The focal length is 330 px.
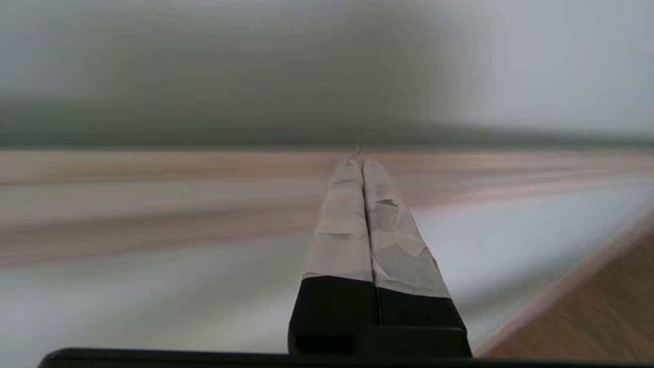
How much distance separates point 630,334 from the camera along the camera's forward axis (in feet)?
1.613

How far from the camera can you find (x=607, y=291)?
512mm

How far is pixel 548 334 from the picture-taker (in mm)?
587

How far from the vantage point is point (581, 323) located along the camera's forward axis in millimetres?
543

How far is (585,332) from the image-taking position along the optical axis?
539 millimetres

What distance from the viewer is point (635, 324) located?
1.591 feet
